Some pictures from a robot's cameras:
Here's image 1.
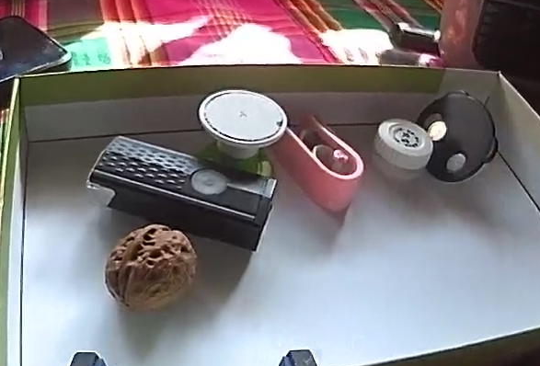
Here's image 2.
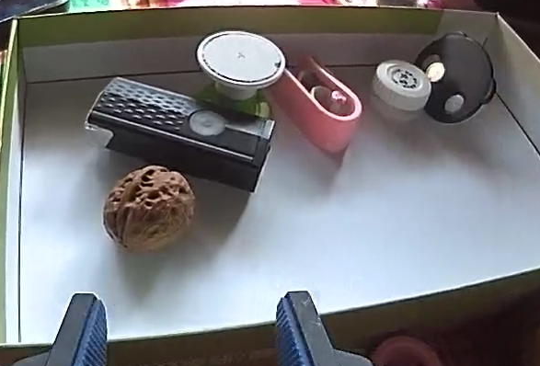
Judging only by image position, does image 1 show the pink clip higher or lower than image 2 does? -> lower
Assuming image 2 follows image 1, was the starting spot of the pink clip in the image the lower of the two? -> yes
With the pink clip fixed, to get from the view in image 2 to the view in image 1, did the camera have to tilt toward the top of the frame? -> yes
